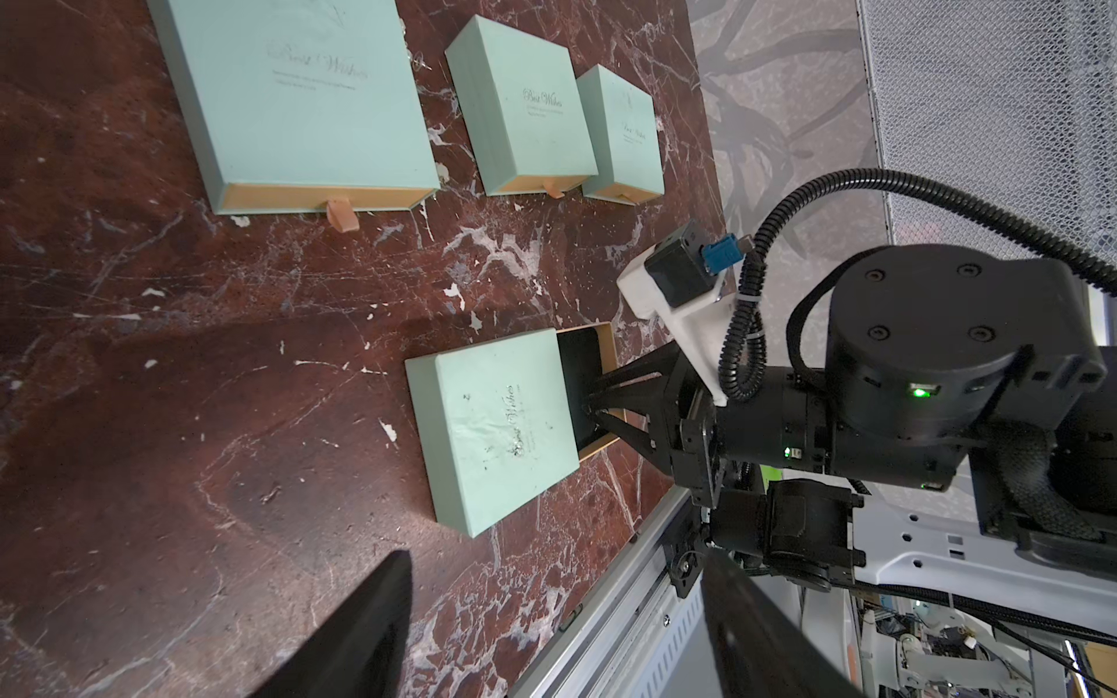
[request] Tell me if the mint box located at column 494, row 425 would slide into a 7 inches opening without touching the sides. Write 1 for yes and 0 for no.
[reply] 1
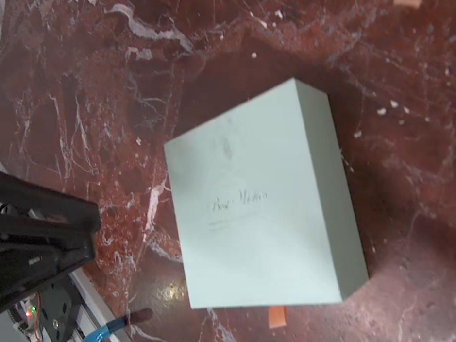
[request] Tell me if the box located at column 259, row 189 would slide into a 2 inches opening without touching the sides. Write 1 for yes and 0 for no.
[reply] 0
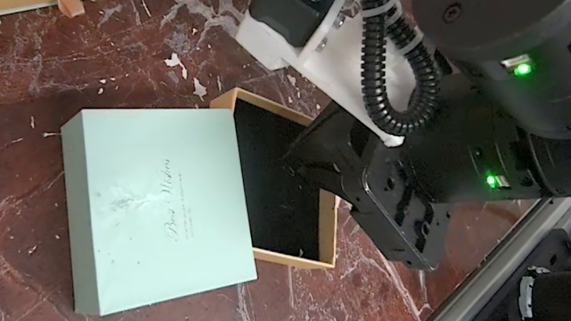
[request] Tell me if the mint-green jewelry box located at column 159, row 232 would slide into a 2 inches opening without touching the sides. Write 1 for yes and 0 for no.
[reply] 0
